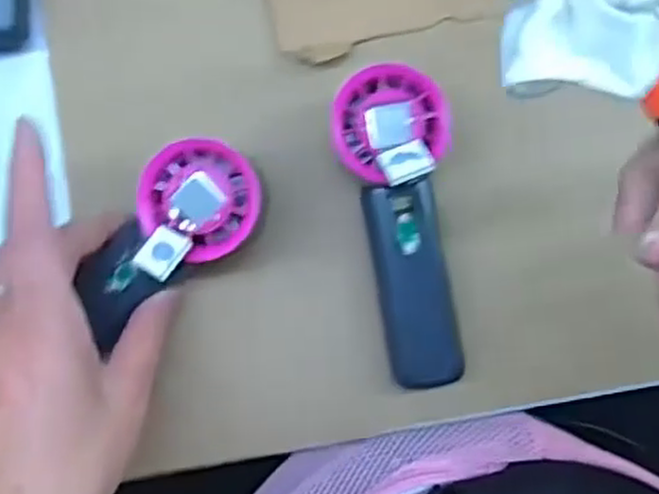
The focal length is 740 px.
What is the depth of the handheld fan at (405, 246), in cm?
36.8
